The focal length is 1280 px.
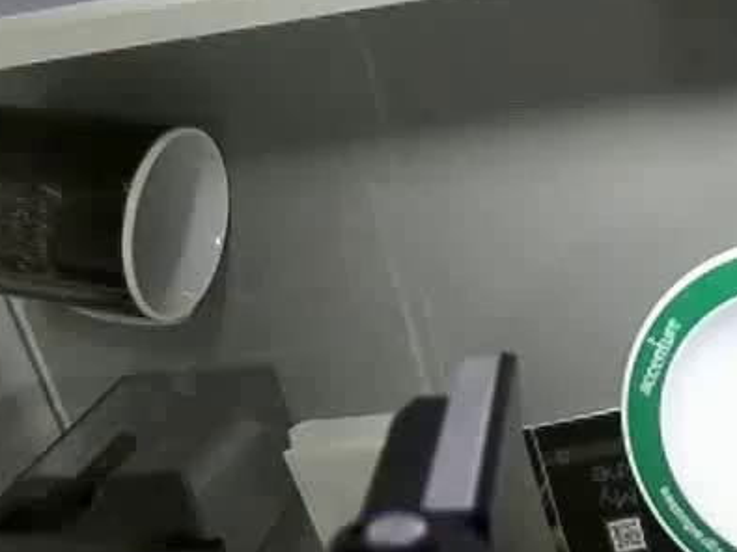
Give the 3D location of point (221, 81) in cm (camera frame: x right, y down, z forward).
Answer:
(-6.5, -9.0, 60.6)

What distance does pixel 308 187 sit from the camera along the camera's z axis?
24.18 inches

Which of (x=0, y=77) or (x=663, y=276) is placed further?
(x=0, y=77)

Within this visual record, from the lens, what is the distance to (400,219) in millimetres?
605

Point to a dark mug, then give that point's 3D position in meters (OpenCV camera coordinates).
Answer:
[68,213], at (-0.121, -0.026, 0.563)

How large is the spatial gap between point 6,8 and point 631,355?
11.09 inches

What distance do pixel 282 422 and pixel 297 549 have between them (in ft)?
0.284

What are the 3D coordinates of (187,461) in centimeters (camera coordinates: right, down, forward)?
(-8.0, 8.5, 61.4)

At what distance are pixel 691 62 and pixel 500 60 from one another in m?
0.083

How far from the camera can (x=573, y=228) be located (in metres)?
0.575

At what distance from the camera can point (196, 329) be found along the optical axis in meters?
0.675

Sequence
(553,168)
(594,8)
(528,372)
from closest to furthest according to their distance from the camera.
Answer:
(594,8) < (553,168) < (528,372)

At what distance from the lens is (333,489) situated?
0.656m

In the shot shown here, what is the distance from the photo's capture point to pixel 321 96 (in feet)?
1.939

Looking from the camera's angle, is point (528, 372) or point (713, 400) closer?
point (713, 400)

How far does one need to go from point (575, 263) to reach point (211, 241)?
0.565 ft

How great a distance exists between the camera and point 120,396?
672 mm

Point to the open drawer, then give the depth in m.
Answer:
(646, 94), 0.534 m

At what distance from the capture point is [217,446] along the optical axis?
2.071 ft

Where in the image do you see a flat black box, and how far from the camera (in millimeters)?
(631, 502), 608 millimeters
